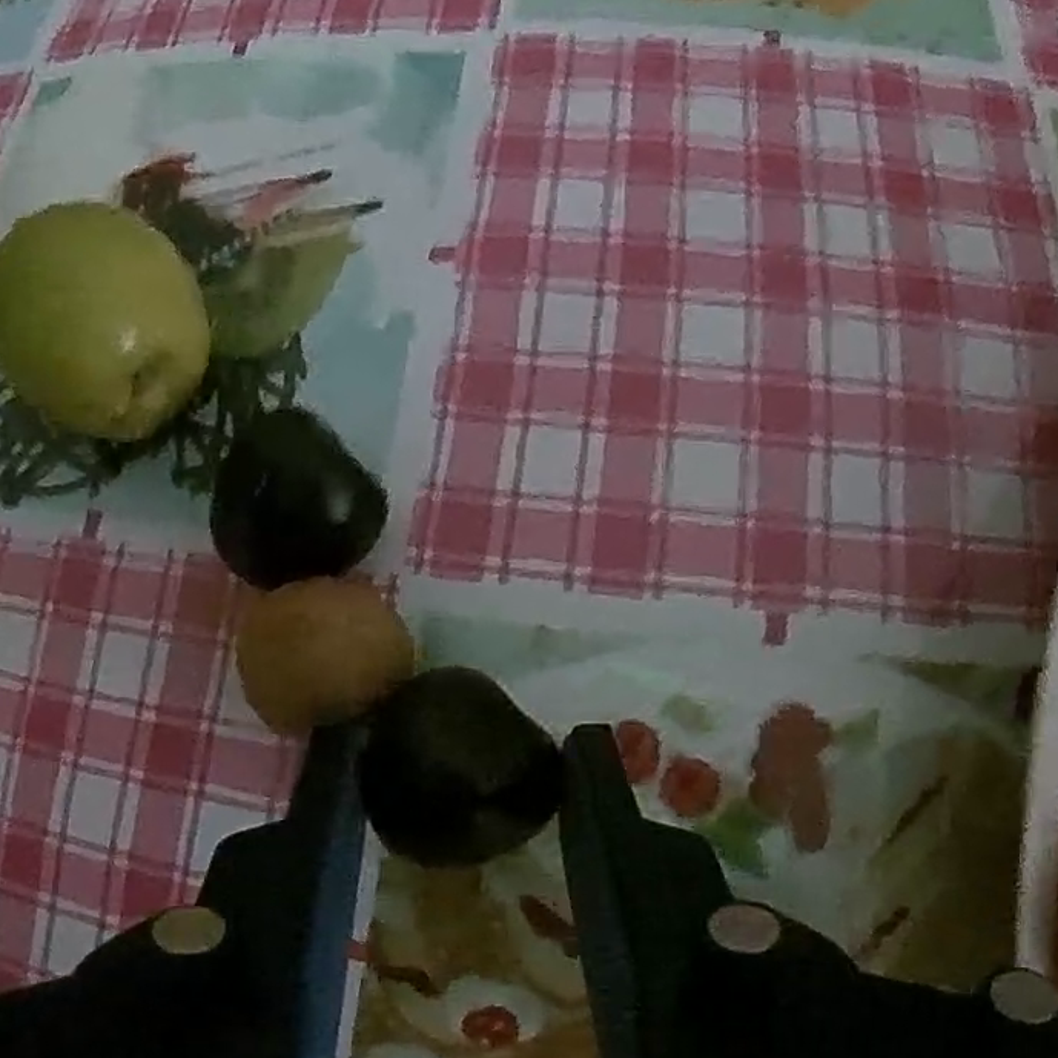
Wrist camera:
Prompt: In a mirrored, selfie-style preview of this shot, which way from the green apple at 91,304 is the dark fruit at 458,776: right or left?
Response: Left.

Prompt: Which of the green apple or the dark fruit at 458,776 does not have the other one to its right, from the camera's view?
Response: The dark fruit.

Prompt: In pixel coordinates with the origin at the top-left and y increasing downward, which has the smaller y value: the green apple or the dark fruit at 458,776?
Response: The green apple.

